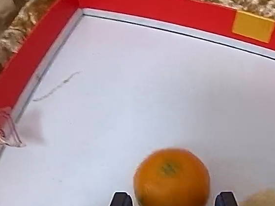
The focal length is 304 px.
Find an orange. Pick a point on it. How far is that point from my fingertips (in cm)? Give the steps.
Where the fingertips would meet: at (172, 201), depth ≈ 13.1 cm
Orange: at (172, 184), depth ≈ 12.2 cm
Ahead = object depth - fingertip depth = 12.2 - 13.1 = -0.9 cm
Right of the fingertips ≈ 0.0 cm
Down from the fingertips ≈ -0.9 cm
Straight-line distance = sqrt(ahead^2 + right^2 + down^2) = sqrt((-0.9)^2 + 0.0^2 + (-0.9)^2) = 1.3 cm
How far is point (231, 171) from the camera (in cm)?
15.5
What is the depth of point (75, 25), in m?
0.20
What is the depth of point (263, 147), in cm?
16.2
